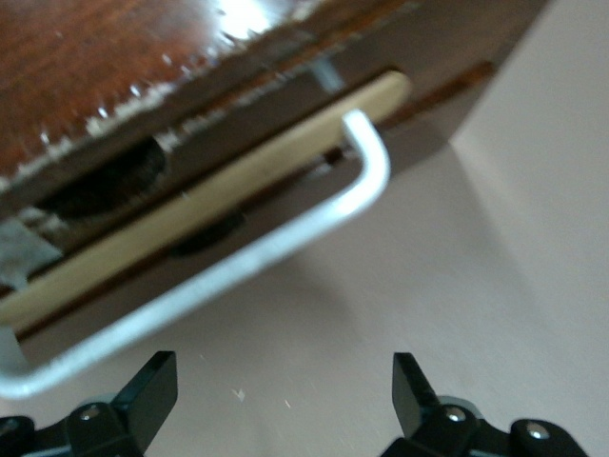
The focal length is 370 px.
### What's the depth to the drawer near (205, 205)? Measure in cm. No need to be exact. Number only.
14

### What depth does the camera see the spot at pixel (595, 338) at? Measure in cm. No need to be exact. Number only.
25

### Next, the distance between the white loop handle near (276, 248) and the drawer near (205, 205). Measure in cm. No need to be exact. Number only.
3

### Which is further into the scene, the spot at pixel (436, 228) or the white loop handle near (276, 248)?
spot at pixel (436, 228)

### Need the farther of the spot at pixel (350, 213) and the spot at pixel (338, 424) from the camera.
spot at pixel (338, 424)

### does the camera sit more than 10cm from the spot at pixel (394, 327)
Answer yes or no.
Yes.

